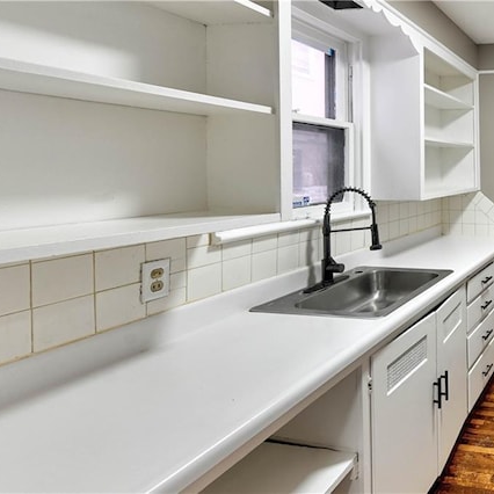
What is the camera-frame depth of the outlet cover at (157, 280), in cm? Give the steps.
Opposite edges: (156, 259), (155, 300)
True size parallel to the image plane: about 11.2 cm
Size in the image = sqrt((156 - 155)^2 + (300 - 259)^2) = 41 px
Focal length: about 650 px
Depth = focal length * true size / size in the image = 650 * 11.2 / 41 = 177.6 cm
